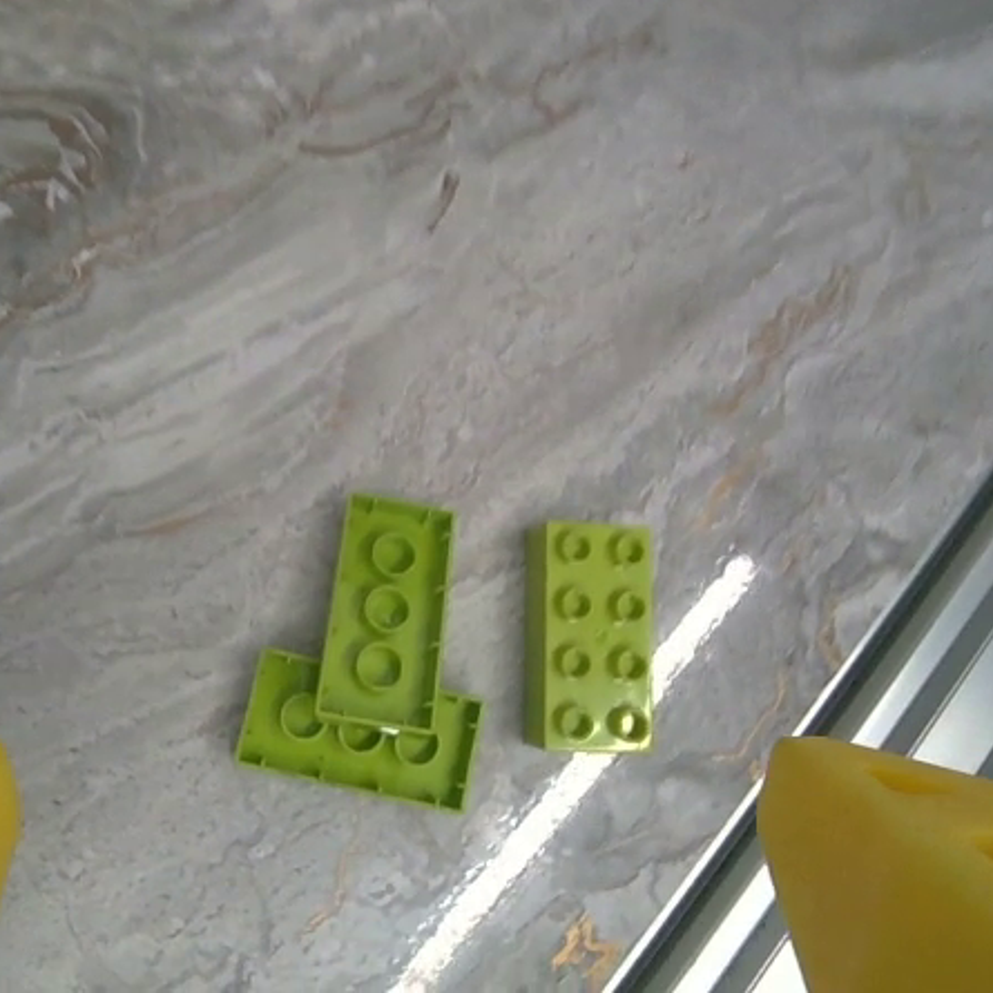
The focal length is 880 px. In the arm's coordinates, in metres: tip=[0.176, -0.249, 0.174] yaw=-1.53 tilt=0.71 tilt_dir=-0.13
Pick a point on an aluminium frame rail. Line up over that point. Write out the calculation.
Aluminium frame rail: pixel (989, 594)
Going straight down, the gripper lands at: (306, 726)
Offset right in the picture ~ 0.230 m
Offset up in the picture ~ 0.041 m
Picture right, in the arm's axes = (cos(yaw), sin(yaw)) = (cos(-1.53), sin(-1.53)) = (0.041, -0.999)
Picture up, in the arm's axes = (-sin(yaw), cos(yaw)) = (0.999, 0.041)
Move = offset right * picture right + offset up * picture up = 0.230 * (0.041, -0.999) + 0.041 * (0.999, 0.041) = (0.050, -0.228) m
New position = tip + move = (0.176, -0.249) + (0.050, -0.228) = (0.226, -0.477) m
Distance to move = sqrt(0.050**2 + (-0.228)**2) = 0.233 m
Lined up before moving (within 0.02 m)? 0.233 >= 0.02, so no
